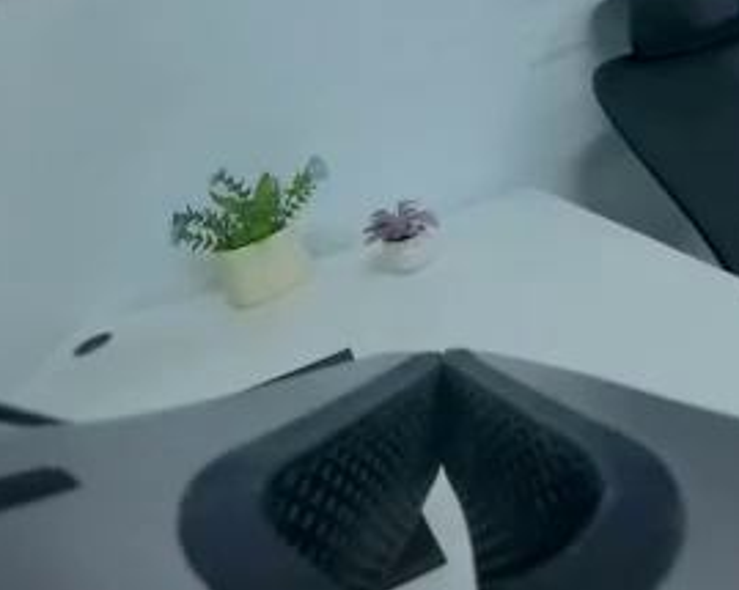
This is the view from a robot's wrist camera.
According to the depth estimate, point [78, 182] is 60.6 centimetres from the camera.
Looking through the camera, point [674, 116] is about 44.6 centimetres away.
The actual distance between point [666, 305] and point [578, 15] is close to 56.4 centimetres.
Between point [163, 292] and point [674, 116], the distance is 83.8 centimetres.
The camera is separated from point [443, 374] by 11.2 centimetres.
